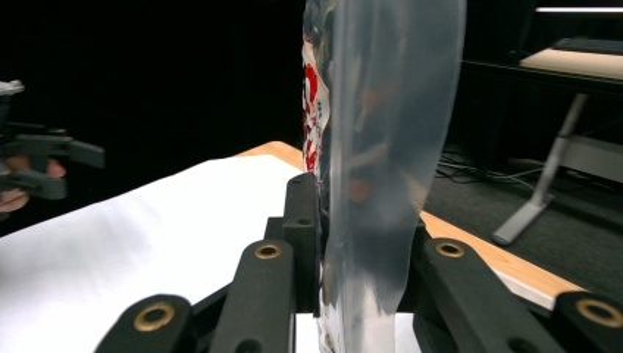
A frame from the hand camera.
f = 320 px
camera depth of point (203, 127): 1.255 m
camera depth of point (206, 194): 0.550 m
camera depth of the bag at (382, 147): 0.062 m
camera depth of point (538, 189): 1.455 m
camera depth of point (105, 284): 0.390 m
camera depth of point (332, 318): 0.082 m
